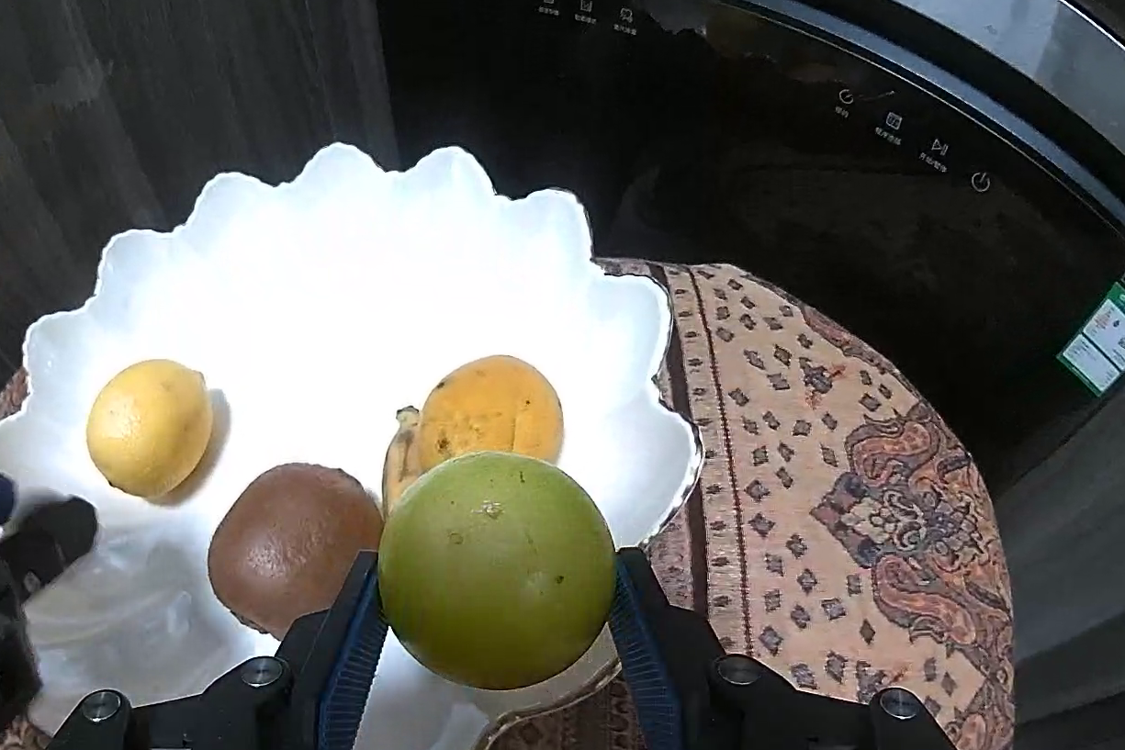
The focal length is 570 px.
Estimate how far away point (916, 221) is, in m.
0.235
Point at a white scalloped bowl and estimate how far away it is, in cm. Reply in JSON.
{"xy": [318, 301], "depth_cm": 26.5}
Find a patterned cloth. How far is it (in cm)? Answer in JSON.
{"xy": [834, 542], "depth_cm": 20.8}
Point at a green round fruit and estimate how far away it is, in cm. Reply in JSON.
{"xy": [497, 558], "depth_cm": 9.2}
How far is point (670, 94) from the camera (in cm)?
29.1
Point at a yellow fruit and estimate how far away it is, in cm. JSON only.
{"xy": [150, 421], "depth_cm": 19.5}
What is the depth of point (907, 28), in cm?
16.9
